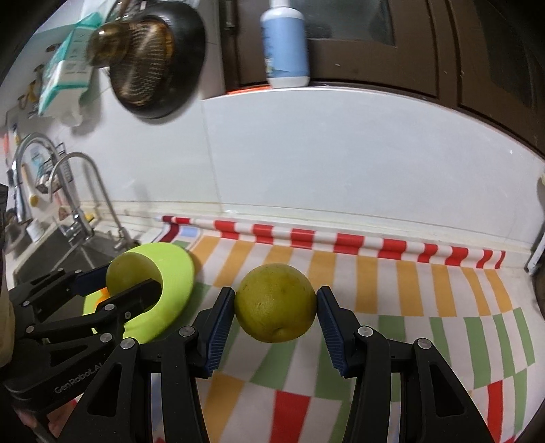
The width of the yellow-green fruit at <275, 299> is 0.045 m.
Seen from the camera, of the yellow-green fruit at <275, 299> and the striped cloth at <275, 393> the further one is the striped cloth.
